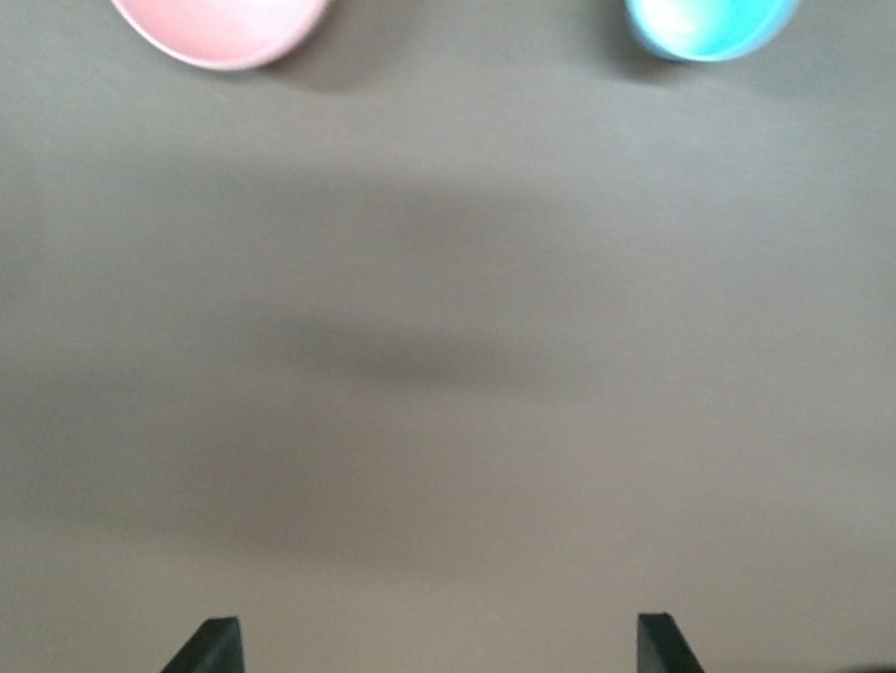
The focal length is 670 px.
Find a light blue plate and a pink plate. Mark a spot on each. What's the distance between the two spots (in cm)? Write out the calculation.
Light blue plate: at (711, 12), depth: about 36.9 cm
Pink plate: at (218, 14), depth: about 39.6 cm
Gap in the image plane: about 28.5 cm
Depth gap = 39.6 - 36.9 = 2.7 cm
Straight-line distance = sqrt(gap in the image plane^2 + depth gap^2) = sqrt(28.5^2 + 2.7^2) = 28.6 cm
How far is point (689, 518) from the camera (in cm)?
47.7
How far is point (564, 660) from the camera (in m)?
0.53
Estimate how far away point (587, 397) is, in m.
0.46
